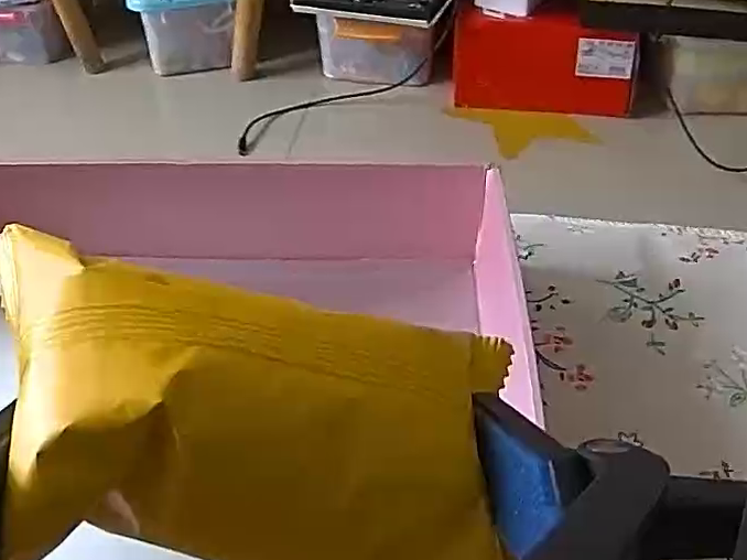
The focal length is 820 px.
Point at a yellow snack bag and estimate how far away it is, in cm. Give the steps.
Position in the image: (284, 440)
Endpoints: (18, 400), (476, 448)
Apparent span = sqrt((476 - 18)^2 + (448 - 400)^2) = 461 px
Actual span ≈ 6.5 cm
Distance from the camera = focal length * actual span / apparent span = 820 * 6.5 / 461 = 11.6 cm
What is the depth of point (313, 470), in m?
0.11
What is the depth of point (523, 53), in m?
0.94
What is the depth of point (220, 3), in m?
1.06
